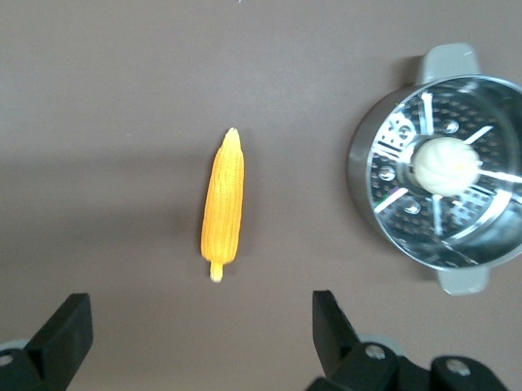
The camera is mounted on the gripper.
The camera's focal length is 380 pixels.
Query: From the tips of the fingers, how far is it to the corn? I need it in meters. Leave out the unit.
Result: 0.332
